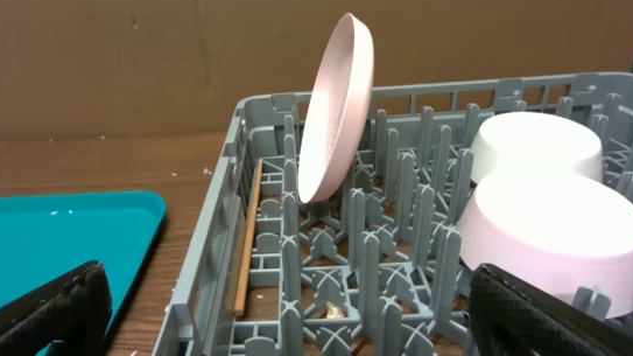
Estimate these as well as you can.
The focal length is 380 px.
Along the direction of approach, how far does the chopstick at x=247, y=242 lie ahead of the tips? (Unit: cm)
21.0 centimeters
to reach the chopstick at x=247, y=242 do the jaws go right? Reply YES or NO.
NO
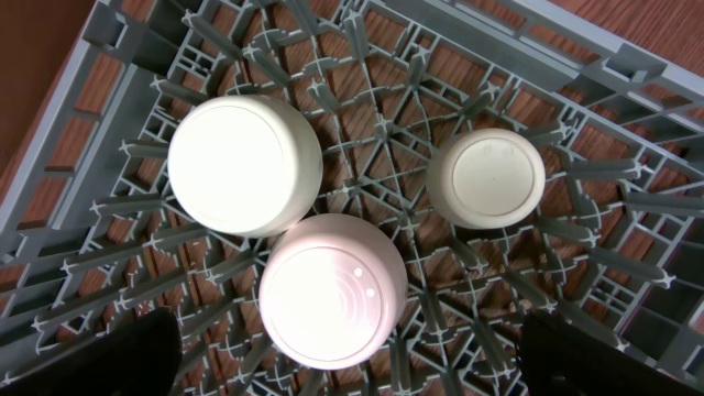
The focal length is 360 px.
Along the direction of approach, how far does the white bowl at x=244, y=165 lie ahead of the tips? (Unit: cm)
16.4 centimeters
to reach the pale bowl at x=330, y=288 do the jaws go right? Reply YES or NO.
NO
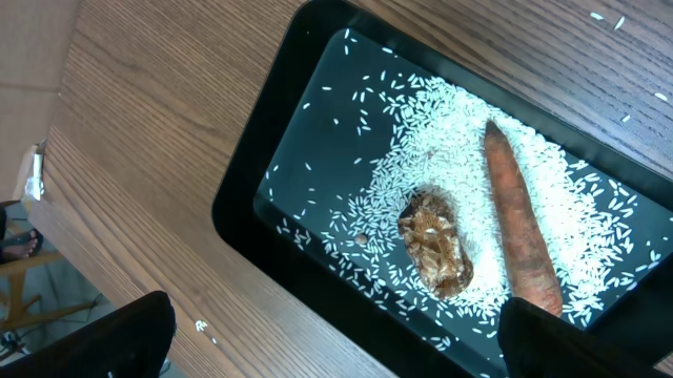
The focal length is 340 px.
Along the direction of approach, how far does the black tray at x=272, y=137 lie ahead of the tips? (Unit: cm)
18.0 centimeters
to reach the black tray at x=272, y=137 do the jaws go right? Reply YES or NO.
NO
